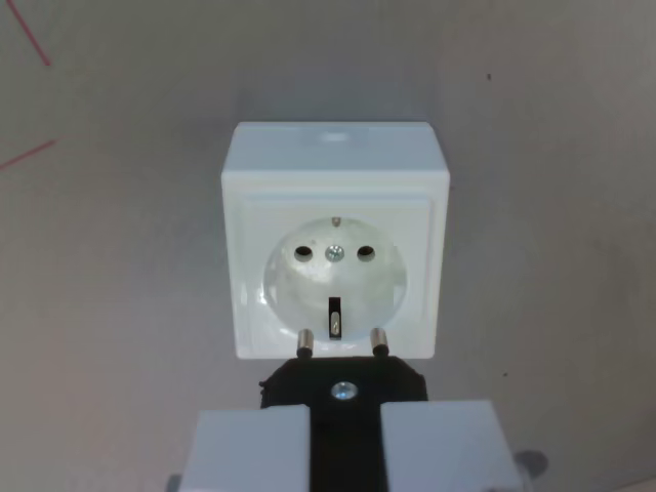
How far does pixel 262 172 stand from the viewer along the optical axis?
159 millimetres

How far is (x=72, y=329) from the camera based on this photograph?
237 mm

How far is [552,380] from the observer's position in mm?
251

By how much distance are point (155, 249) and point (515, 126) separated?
0.130m

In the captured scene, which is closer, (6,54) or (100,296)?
(6,54)

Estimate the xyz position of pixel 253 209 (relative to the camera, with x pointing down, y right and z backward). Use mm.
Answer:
(-13, -20, -161)

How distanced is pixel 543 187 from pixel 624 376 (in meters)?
0.092

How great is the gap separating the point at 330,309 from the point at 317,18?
8.8 cm

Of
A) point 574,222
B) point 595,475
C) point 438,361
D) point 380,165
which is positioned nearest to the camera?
point 380,165

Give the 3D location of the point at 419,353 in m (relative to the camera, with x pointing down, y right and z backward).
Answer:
(0.028, 0.027, -0.185)

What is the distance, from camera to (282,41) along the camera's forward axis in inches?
7.53

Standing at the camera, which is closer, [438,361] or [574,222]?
[574,222]

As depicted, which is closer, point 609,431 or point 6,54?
point 6,54

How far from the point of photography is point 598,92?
0.200 metres

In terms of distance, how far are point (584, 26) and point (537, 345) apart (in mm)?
117

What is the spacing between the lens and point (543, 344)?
243 millimetres

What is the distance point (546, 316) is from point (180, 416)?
15.1 centimetres

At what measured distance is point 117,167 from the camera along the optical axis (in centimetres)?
20.8

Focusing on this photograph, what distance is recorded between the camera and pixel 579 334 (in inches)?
9.50

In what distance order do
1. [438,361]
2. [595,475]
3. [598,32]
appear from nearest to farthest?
1. [598,32]
2. [438,361]
3. [595,475]

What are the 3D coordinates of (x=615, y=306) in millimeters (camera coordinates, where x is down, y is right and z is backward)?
(18, 107, -236)

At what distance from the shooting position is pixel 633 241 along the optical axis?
0.734ft
